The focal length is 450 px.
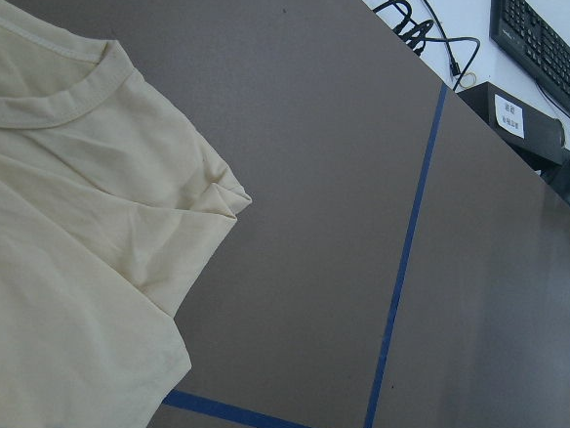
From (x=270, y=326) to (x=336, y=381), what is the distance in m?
0.082

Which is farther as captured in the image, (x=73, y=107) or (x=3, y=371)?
(x=73, y=107)

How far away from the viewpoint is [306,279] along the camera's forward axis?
375 mm

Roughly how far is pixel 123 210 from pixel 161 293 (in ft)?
0.192

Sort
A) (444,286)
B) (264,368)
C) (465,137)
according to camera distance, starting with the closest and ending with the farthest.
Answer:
1. (264,368)
2. (444,286)
3. (465,137)

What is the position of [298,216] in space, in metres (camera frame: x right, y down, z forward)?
(0.011, 0.002, 0.378)

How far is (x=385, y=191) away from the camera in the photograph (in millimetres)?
447

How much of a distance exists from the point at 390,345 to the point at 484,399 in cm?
16.7

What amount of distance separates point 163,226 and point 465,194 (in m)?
0.373

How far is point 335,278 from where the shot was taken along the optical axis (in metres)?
0.393

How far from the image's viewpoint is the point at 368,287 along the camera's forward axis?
1.365ft

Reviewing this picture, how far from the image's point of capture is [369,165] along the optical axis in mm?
438

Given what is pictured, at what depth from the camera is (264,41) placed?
0.381 metres

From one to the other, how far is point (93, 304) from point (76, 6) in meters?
0.190

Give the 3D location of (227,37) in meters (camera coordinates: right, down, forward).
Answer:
(-0.045, -0.139, 0.360)

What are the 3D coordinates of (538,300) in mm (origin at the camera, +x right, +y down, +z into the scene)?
(337, 115, 599)

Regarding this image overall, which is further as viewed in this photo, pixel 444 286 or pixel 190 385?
pixel 444 286

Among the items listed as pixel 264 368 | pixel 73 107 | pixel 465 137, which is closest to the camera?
pixel 73 107

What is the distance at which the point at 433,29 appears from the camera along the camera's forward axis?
0.713 metres

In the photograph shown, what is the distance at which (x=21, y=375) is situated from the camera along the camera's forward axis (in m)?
0.234

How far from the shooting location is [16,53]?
26.7 cm

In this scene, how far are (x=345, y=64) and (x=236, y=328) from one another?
0.876 ft

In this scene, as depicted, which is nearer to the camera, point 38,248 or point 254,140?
point 38,248
